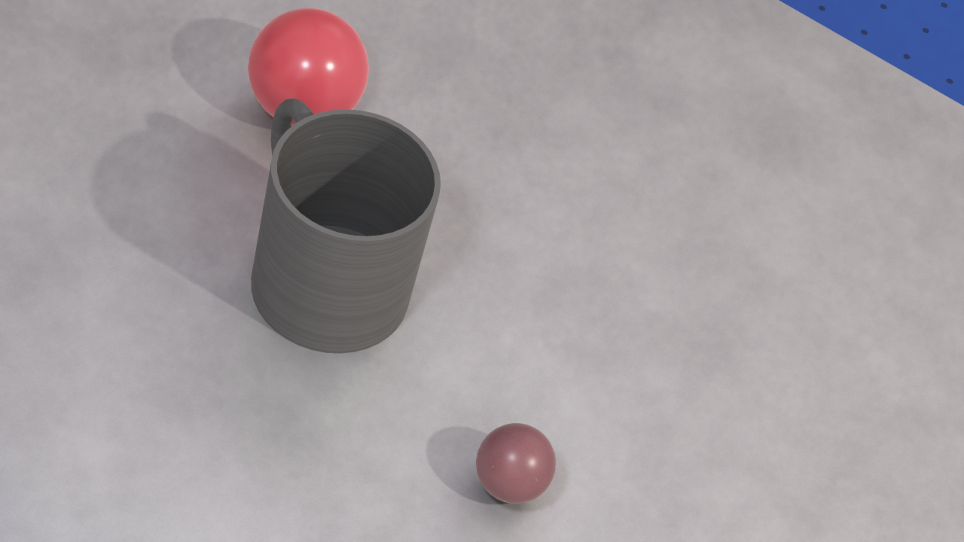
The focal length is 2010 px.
Query: How far off is the mug at (349, 196) from whoever took this picture? Roughly is fine.
Result: 107 centimeters
Query: Estimate the distance that separates the point at (367, 31) and the ball at (516, 463). Roughly is fine.
Result: 33 centimeters
Query: What's the range from the camera to the ball at (516, 463)? Roughly is fine.
Result: 98 centimeters
Query: Work out how far the point at (367, 31) is from the camera's viewpoint. Roughly is fine.
Result: 119 centimeters
Query: Compare the depth of the point at (480, 481) and the point at (647, 141); which is closer to the camera?
Result: The point at (480, 481)
Query: which of the point at (713, 44) and the point at (334, 199) does the camera see from farther away
Result: The point at (713, 44)
Query: Report the depth value at the point at (336, 19). Roughly is fine.
Result: 110 centimeters
